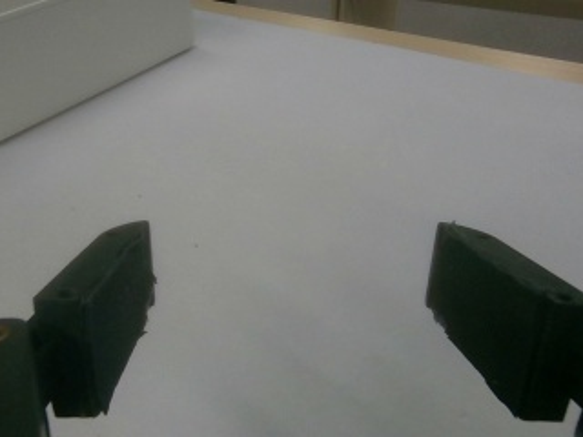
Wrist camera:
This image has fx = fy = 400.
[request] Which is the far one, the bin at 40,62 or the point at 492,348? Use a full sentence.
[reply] For the bin at 40,62 versus the point at 492,348, the deeper object is the bin at 40,62.
